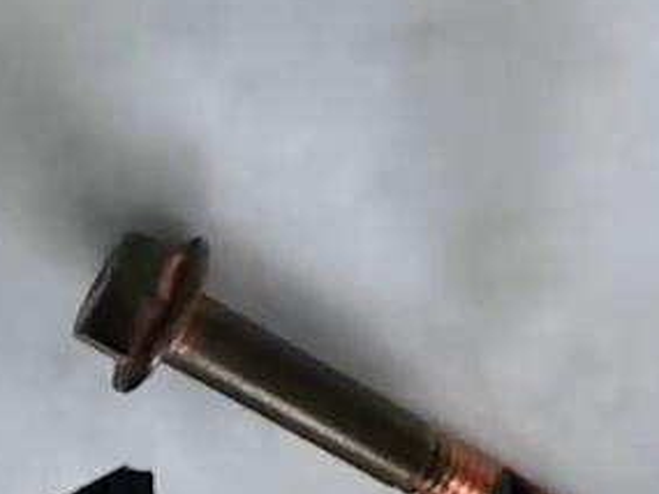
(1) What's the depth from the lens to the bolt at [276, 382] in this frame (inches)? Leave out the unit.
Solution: 5.2
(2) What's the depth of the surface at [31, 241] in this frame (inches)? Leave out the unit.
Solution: 5.4
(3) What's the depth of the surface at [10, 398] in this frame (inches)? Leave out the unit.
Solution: 5.8
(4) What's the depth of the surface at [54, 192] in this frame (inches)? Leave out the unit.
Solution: 5.3
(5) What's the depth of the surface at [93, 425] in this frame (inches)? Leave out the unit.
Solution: 5.8
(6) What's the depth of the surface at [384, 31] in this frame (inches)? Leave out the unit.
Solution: 5.0
